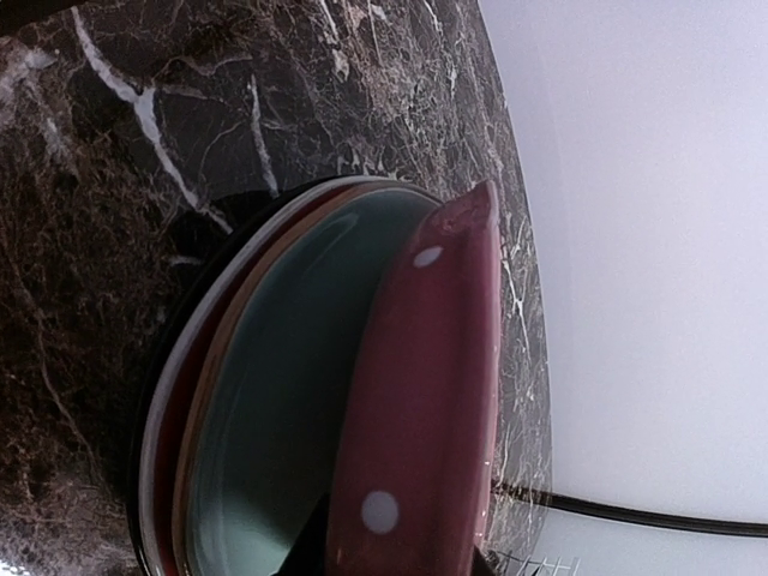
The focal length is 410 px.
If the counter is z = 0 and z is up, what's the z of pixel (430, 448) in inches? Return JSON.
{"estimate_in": 3.7}
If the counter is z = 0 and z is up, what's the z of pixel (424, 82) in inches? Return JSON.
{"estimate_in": 0.0}
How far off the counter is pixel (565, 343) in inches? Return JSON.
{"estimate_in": 0.9}
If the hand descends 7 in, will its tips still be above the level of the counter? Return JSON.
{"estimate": false}
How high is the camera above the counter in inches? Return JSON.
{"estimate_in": 4.8}
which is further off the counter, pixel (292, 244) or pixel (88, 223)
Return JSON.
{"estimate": "pixel (292, 244)"}
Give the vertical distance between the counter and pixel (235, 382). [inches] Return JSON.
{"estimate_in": 2.0}
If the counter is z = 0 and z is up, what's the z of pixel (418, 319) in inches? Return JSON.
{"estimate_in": 3.3}
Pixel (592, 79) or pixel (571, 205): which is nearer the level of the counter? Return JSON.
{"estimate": "pixel (571, 205)"}
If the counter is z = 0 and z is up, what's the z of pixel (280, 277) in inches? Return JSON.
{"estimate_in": 2.0}
